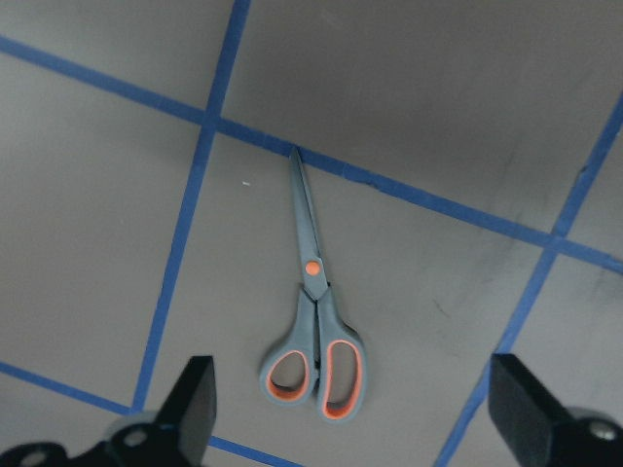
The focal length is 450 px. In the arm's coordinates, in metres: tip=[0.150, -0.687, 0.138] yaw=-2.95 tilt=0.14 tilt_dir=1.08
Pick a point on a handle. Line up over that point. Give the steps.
Handle: at (336, 333)
Going straight down, the gripper lands at: (351, 274)
Offset right in the picture ~ -0.010 m
Offset up in the picture ~ -0.043 m
Picture right, in the arm's axes = (cos(yaw), sin(yaw)) = (cos(-2.95), sin(-2.95)) = (-0.982, -0.190)
Picture up, in the arm's axes = (-sin(yaw), cos(yaw)) = (0.190, -0.982)
Move = offset right * picture right + offset up * picture up = -0.010 * (-0.982, -0.190) + (-0.043) * (0.190, -0.982) = (0.002, 0.044) m
New position = tip + move = (0.150, -0.687) + (0.002, 0.044) = (0.152, -0.643) m
Distance to move = sqrt(0.002**2 + 0.044**2) = 0.044 m
Lined up before moving (within 0.02 m)? 0.044 >= 0.02, so no
